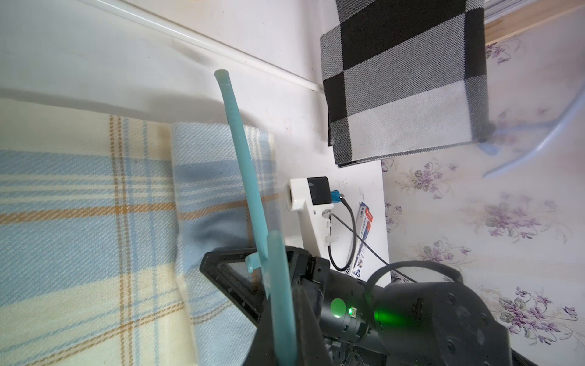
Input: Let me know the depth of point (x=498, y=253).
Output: About 22.0 inches.
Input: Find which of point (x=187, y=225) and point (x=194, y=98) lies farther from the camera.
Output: It's point (x=194, y=98).
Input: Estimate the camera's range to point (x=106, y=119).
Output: Roughly 7.3 inches.
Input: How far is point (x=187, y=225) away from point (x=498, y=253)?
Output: It comes to 30.6 inches.
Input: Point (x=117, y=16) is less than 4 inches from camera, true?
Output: No
